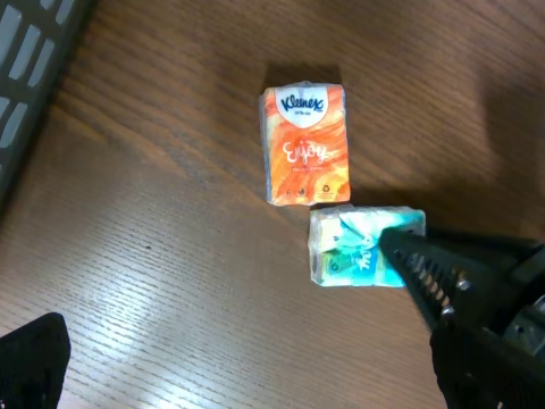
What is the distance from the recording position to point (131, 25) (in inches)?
9.32

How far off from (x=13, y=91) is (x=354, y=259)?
21.5cm

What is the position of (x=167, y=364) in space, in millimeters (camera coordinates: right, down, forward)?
(-77, 116, 262)

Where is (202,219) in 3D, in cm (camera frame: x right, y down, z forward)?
(-4.9, 1.1, 25.6)

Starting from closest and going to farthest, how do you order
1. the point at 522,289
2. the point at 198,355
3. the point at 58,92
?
the point at 522,289
the point at 58,92
the point at 198,355

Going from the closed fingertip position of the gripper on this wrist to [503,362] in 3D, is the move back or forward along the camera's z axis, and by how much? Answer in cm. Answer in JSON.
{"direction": "back", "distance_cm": 2.3}

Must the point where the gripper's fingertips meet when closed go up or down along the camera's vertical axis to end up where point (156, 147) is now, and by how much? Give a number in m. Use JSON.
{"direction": "up", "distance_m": 0.073}

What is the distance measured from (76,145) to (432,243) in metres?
0.23

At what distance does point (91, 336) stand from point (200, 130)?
165mm

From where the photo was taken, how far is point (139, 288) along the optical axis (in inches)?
9.98

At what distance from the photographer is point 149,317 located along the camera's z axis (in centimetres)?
25.7

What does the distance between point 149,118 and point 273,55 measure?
3.74 inches

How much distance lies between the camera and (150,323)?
0.843ft

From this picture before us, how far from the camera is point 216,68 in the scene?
248 mm

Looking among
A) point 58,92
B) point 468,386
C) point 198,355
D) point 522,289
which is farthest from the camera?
point 198,355

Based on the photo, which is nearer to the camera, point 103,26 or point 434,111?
point 103,26

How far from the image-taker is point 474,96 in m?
0.28

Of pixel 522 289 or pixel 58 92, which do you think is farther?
pixel 58 92

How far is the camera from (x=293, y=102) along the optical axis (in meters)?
0.23

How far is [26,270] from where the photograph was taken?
24.1 cm

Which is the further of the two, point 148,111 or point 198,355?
point 198,355

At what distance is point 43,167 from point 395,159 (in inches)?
9.65

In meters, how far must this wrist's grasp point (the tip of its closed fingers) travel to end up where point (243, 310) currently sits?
0.18

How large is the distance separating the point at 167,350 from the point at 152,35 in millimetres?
219

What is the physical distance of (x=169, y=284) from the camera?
0.26m

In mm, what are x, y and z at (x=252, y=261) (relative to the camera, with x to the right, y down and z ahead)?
(-15, 41, 264)

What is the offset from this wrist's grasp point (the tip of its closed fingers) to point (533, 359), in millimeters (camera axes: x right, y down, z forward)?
(55, -5, -24)
